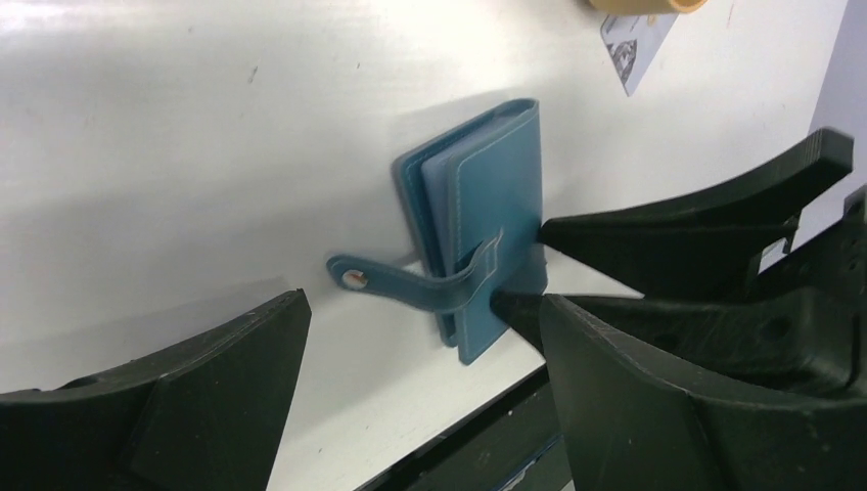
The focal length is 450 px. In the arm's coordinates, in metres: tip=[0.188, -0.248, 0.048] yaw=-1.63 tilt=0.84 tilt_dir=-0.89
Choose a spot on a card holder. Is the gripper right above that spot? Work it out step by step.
Card holder: at (470, 174)
Going straight down, the gripper lands at: (379, 272)
Offset right in the picture ≈ 0.036 m
Offset up in the picture ≈ 0.035 m
Picture right, in the arm's axes = (cos(yaw), sin(yaw)) = (cos(-1.63), sin(-1.63)) = (-0.059, -0.998)
Picture up, in the arm's axes = (-sin(yaw), cos(yaw)) = (0.998, -0.059)
Move = offset right × picture right + offset up × picture up = 0.036 × (-0.059, -0.998) + 0.035 × (0.998, -0.059) = (0.033, -0.038) m
Target = tip + move = (0.188, -0.248) + (0.033, -0.038) = (0.221, -0.286) m
Distance to move = √(0.033² + (-0.038)²) = 0.050 m
Lined up (within 0.02 m)? 0.050 ≥ 0.02, so no
